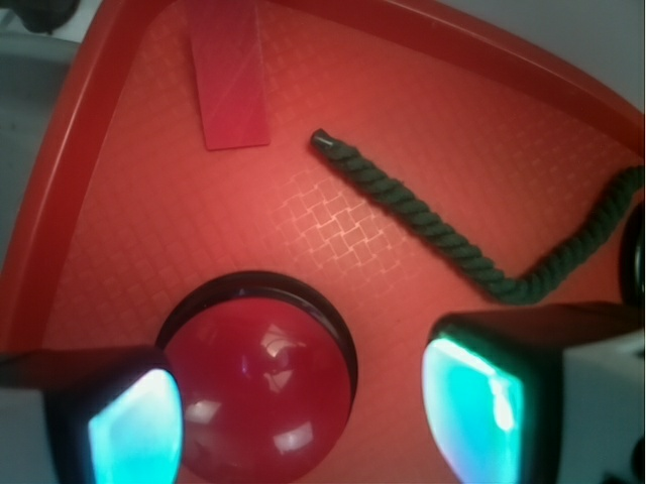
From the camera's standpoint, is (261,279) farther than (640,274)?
No

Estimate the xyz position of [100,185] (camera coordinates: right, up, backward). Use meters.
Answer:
(-0.090, 0.027, -0.141)

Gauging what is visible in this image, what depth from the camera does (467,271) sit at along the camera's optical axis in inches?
5.87

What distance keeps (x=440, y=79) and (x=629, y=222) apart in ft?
0.436

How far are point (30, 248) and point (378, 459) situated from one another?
0.173 meters

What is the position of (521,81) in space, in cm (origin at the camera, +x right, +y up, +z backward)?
(10.9, 8.5, -16.0)

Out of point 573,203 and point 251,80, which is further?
point 573,203

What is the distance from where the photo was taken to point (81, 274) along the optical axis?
0.138m

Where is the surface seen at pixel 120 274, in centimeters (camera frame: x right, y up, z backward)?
(-8.0, -1.2, -14.0)

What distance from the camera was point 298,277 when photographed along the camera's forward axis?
0.147 meters

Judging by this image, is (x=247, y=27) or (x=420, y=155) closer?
(x=247, y=27)

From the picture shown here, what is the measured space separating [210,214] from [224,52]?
67 mm

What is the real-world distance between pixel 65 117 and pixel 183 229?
6.5cm

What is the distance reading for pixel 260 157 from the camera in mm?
148

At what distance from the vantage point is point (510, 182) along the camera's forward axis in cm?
16.0

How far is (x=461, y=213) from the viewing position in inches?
6.15

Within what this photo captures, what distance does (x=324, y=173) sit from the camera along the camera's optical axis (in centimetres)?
15.0

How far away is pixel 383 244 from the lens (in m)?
0.151

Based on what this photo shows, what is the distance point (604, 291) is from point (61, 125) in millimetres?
272

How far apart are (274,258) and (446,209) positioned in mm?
84

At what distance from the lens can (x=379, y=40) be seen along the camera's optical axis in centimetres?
15.7
